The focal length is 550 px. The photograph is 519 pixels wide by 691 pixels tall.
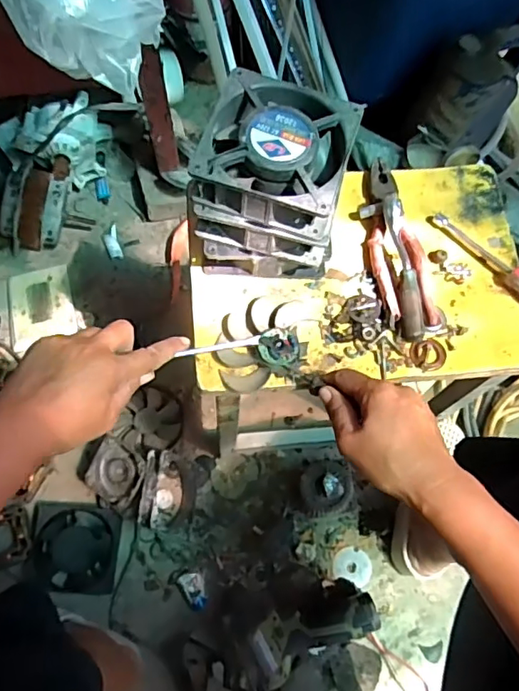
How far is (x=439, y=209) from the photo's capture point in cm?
58.0

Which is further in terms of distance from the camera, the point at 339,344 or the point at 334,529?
the point at 334,529

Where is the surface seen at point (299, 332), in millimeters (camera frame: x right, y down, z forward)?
(37, -12, 516)

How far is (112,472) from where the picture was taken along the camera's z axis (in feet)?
2.73

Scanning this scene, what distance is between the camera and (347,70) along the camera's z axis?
1.03m

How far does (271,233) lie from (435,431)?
211mm

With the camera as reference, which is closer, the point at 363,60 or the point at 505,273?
the point at 505,273

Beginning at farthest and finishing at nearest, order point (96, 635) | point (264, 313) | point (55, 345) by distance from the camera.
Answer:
1. point (96, 635)
2. point (264, 313)
3. point (55, 345)

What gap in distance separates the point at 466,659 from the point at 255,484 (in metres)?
0.45

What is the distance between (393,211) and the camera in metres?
0.54

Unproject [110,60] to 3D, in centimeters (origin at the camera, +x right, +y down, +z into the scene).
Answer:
(-10.5, -20.1, 38.7)

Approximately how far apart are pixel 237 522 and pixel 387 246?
0.52 metres

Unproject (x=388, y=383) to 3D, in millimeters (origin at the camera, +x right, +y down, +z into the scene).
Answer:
(102, 30, 438)

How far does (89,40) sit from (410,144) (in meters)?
0.77

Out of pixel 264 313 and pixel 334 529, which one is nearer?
pixel 264 313

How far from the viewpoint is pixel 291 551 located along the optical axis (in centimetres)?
83.8

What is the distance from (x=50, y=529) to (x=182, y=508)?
19.9 cm

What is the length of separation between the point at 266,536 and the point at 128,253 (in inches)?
22.26

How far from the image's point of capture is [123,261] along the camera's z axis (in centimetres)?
103.1

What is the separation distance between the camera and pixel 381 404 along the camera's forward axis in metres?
0.43

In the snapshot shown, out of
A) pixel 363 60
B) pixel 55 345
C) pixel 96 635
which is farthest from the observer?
pixel 363 60

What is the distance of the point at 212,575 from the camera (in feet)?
2.75

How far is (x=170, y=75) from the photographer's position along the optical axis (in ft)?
3.37
